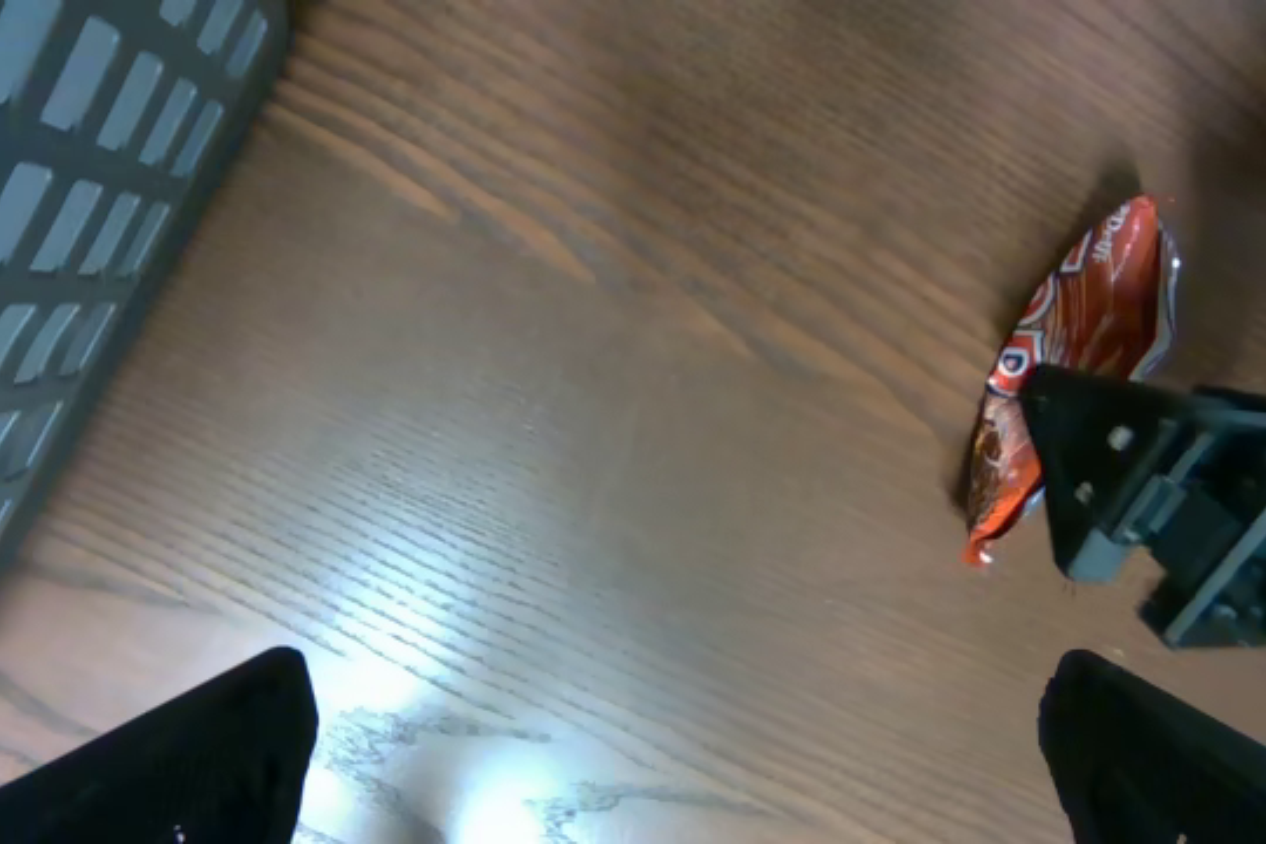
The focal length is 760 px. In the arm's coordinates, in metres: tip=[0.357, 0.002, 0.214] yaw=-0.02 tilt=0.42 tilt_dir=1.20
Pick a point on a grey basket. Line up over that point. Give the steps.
Grey basket: at (90, 94)
Where the gripper would land: (592, 468)
Error right in the picture ≈ -0.124 m
Error up in the picture ≈ 0.106 m
Picture right, in the arm's axes = (cos(yaw), sin(yaw)) = (cos(-0.02), sin(-0.02)) = (1.000, -0.020)
Picture up, in the arm's axes = (-sin(yaw), cos(yaw)) = (0.020, 1.000)
Move = error right × picture right + error up × picture up = -0.124 × (1.000, -0.020) + 0.106 × (0.020, 1.000) = (-0.122, 0.108) m
Target = tip + move = (0.357, 0.002) + (-0.122, 0.108) = (0.235, 0.110) m
Length of the move = √((-0.122)² + 0.108²) = 0.163 m
Lined up before the move (within 0.02 m)? 0.163 ≥ 0.02, so no
